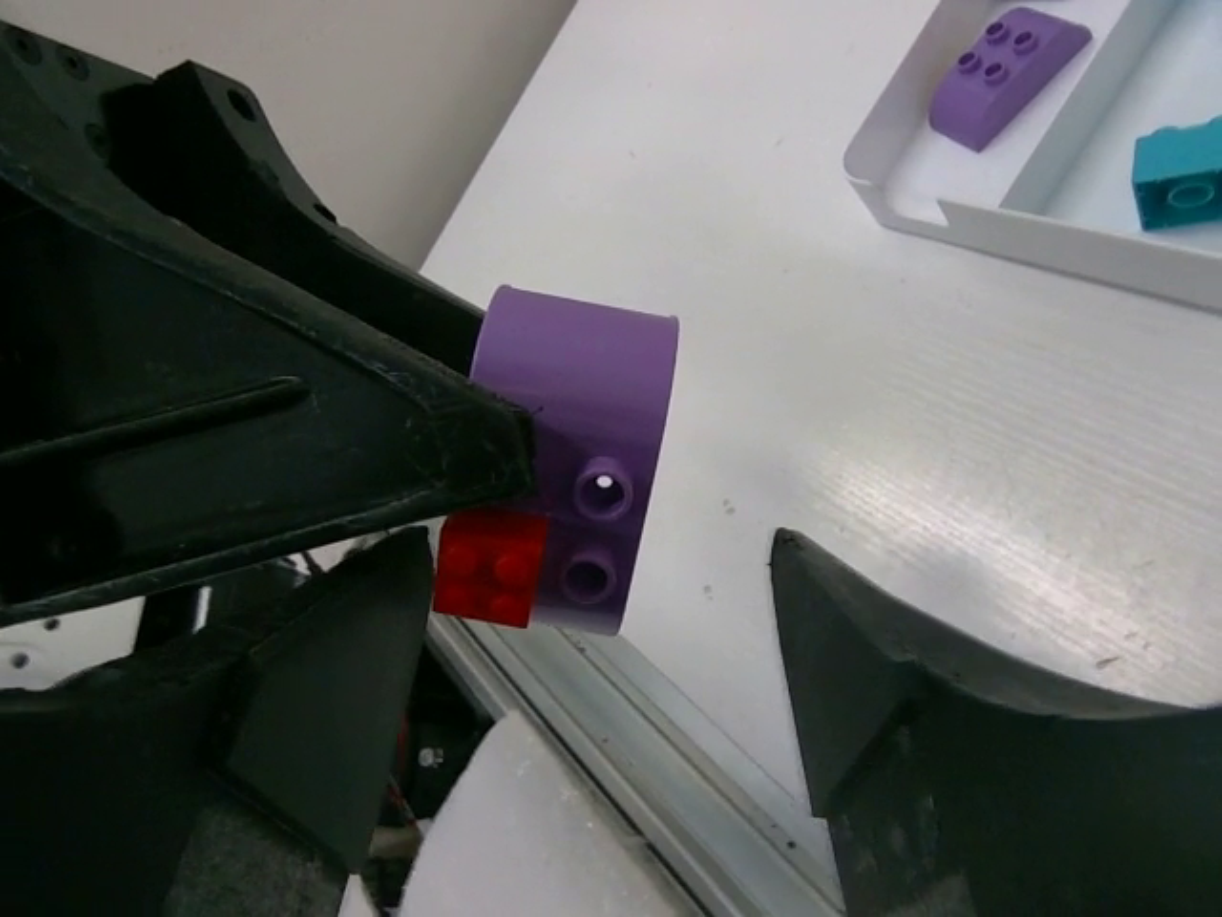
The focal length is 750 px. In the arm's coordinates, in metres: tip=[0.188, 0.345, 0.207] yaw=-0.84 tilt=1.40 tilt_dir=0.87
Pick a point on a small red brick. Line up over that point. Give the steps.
Small red brick: pixel (495, 574)
Where the gripper would land: (598, 549)
Offset right in the image ≈ 0.010 m (measured parallel to the ground, though from here the point appears left of the landing spot)
Offset up in the image ≈ -0.016 m
Image right, in the arm's axes = (cos(yaw), sin(yaw)) = (cos(-0.84), sin(-0.84)) = (0.667, -0.745)
Image up, in the arm's axes = (-sin(yaw), cos(yaw)) = (0.745, 0.667)
Move = offset right · image right + offset up · image up = 0.010 · (0.667, -0.745) + (-0.016) · (0.745, 0.667) = (-0.005, -0.018) m
Target = tip + move = (0.188, 0.345) + (-0.005, -0.018) = (0.183, 0.327) m
Length of the move = √((-0.005)² + (-0.018)²) = 0.019 m
Lined up before the move (within 0.02 m)? 0.019 < 0.02, so yes
